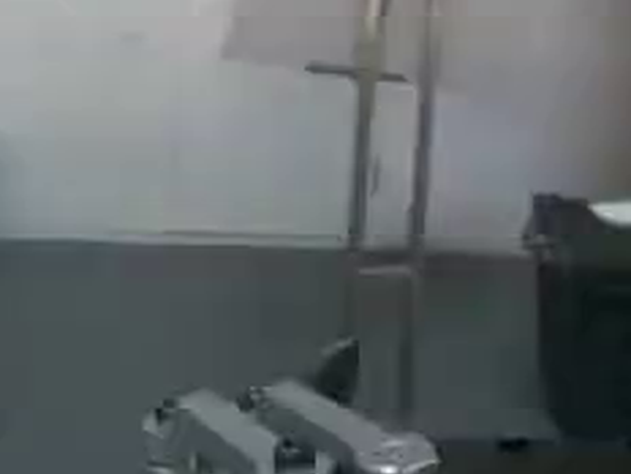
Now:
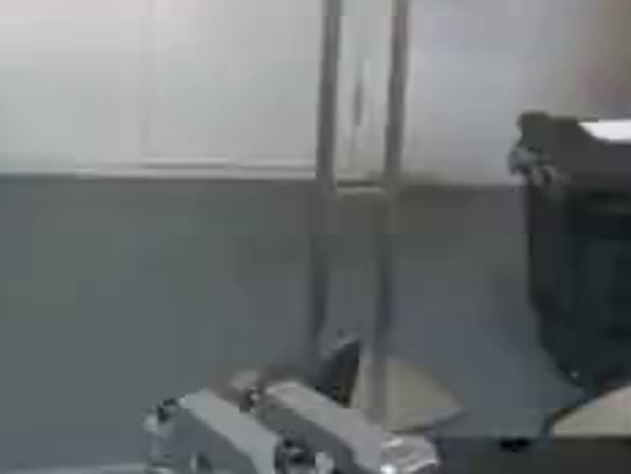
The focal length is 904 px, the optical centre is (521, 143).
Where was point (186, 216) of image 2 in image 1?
[211, 284]
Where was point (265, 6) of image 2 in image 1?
[296, 87]
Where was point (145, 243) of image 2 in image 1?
[174, 311]
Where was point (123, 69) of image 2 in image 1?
[154, 140]
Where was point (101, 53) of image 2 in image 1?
[134, 125]
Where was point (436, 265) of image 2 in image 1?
[451, 336]
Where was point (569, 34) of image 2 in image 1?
[581, 110]
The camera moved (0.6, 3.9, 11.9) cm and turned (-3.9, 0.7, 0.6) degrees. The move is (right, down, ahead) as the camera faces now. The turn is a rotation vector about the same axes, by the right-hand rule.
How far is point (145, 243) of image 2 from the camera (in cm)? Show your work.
In image 1: (174, 311)
Lens distortion: small
With the camera's turn undone = (174, 311) rotated by (3.9, -0.7, -0.6) degrees = (166, 252)
Shift in x = 166 - 145 = 21 px
Pixels from centre = 166 - 521 = -355 px
Depth = (focal length * move right - pixels from centre * move ahead) / shift = (904 * 0.6 - (-355) * 11.9) / 21 = (542.4 - (-4224.5)) / 21 = 4766.9 / 21 = 227.0 cm
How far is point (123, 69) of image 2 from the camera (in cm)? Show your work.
In image 1: (154, 140)
Lens distortion: small
With the camera's turn undone = (154, 140) rotated by (3.9, -0.7, -0.6) degrees = (140, 82)
Shift in x = 140 - 123 = 17 px
Pixels from centre = 140 - 521 = -381 px
Depth = (focal length * move right - pixels from centre * move ahead) / shift = (904 * 0.6 - (-381) * 11.9) / 17 = (542.4 - (-4533.9)) / 17 = 5076.3 / 17 = 298.6 cm
